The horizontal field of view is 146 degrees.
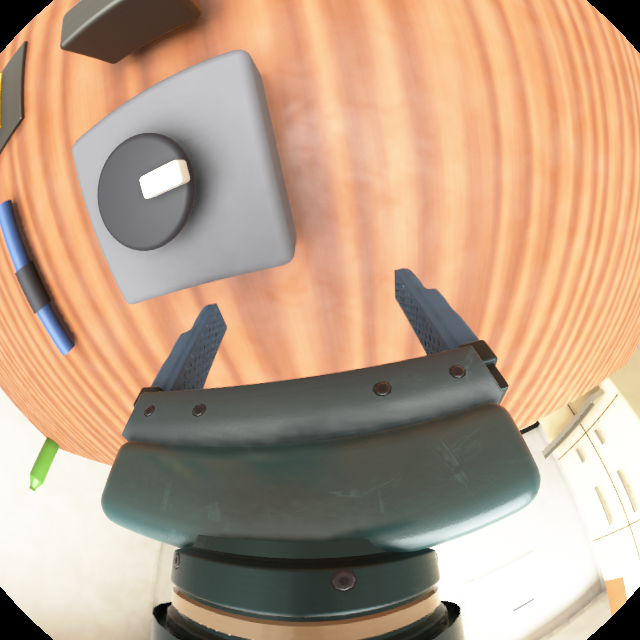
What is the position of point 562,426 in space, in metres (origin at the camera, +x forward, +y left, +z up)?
(1.077, -1.740, -0.764)

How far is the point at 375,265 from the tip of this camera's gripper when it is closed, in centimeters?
8.0

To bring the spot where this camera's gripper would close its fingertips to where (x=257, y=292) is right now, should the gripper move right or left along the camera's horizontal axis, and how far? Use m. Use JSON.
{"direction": "left", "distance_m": 0.044}

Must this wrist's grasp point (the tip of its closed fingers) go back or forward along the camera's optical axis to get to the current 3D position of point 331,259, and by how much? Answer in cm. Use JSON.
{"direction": "forward", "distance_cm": 4.4}

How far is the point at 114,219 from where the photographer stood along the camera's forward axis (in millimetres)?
98

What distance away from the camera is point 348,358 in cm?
25.6

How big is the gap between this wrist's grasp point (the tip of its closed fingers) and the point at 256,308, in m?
0.081

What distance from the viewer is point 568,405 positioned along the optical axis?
1036 mm

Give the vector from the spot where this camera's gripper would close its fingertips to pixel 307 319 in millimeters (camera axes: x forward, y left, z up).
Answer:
(75, 2, -12)

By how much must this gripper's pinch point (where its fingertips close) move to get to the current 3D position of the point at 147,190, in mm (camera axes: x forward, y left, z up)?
(-66, 70, 47)

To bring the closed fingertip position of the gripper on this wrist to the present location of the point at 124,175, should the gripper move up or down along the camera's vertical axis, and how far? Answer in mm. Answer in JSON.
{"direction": "up", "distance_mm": 62}

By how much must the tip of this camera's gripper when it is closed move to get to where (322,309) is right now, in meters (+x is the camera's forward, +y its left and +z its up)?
(0.070, -0.011, -0.003)

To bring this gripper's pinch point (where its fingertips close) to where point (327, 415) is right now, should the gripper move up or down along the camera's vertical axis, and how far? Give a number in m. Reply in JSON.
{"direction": "down", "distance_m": 0.035}

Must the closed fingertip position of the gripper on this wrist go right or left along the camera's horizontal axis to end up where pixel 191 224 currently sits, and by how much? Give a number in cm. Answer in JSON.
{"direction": "left", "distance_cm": 6.6}

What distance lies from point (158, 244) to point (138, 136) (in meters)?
0.060

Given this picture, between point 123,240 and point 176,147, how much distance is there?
6.0cm

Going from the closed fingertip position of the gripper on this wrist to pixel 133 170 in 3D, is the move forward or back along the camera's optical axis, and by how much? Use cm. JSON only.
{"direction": "back", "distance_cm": 6.7}

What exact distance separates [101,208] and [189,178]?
6.1cm

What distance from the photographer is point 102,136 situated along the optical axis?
0.273 ft

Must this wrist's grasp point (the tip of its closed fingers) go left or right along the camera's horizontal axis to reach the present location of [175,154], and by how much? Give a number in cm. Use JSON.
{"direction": "left", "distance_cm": 5.8}
